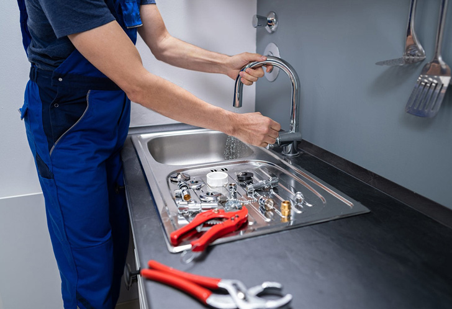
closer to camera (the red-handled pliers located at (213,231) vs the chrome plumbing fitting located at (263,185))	red-handled pliers
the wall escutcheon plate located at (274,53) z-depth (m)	1.63
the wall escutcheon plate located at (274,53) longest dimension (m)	0.13
